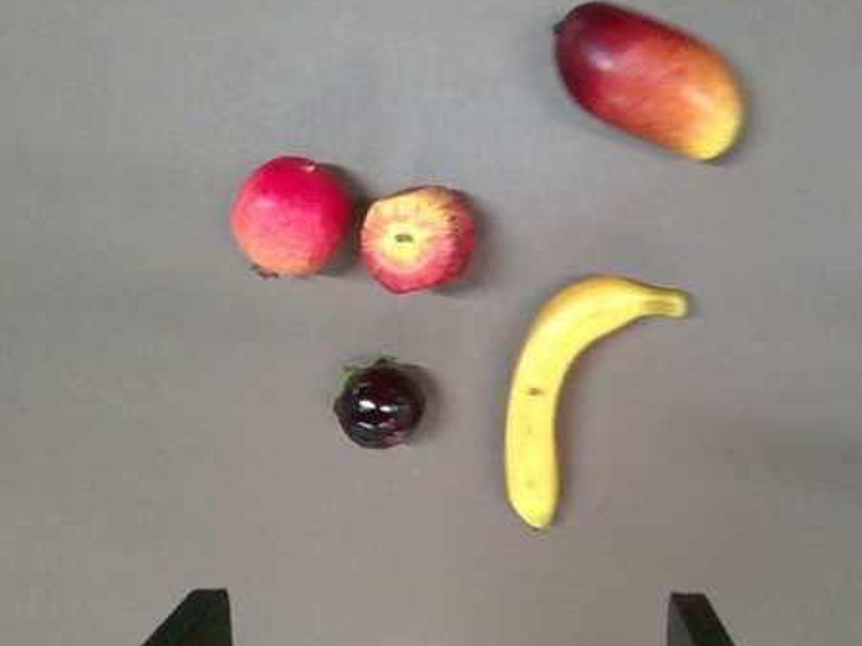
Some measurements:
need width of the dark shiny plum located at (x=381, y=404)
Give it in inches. 2.3 inches
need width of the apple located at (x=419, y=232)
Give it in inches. 2.9 inches
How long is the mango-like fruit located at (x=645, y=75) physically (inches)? 4.7 inches
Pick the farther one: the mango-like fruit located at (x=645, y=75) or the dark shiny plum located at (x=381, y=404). the dark shiny plum
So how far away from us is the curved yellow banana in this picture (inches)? 18.6 inches
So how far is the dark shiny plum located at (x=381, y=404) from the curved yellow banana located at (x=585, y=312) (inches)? 6.0 inches
